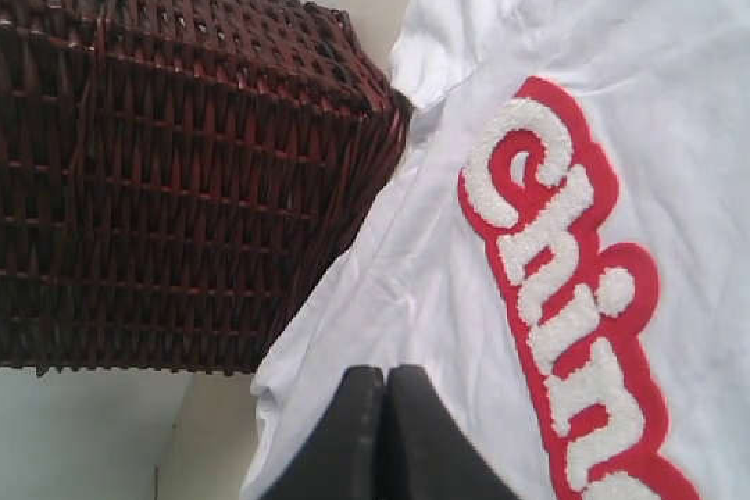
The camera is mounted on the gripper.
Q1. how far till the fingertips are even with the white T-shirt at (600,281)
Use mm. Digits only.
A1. 157

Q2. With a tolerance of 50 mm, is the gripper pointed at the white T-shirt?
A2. no

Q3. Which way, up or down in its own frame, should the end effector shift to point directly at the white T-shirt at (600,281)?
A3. down

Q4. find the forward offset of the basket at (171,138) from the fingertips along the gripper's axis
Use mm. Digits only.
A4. 332

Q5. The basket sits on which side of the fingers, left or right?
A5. left

